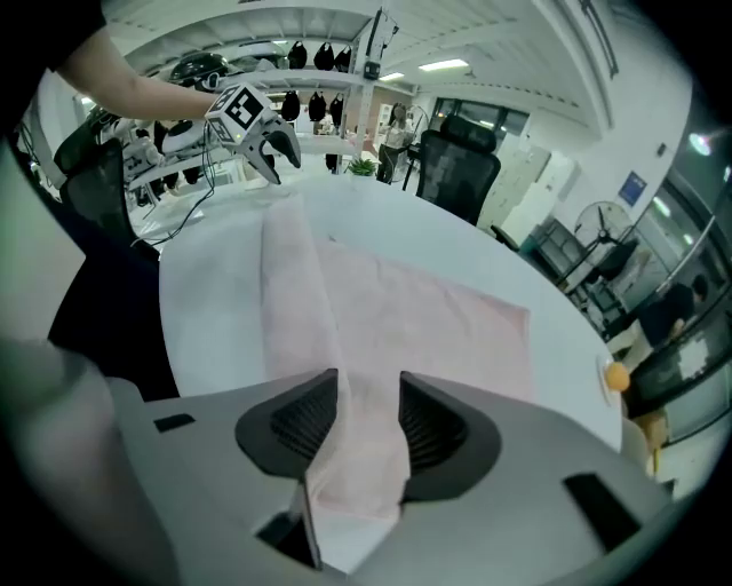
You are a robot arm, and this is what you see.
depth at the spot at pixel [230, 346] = 15.4cm
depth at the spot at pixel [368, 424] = 13.4cm
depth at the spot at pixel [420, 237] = 34.1cm
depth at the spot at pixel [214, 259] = 22.1cm
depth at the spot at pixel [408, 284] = 24.9cm
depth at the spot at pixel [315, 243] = 27.4cm
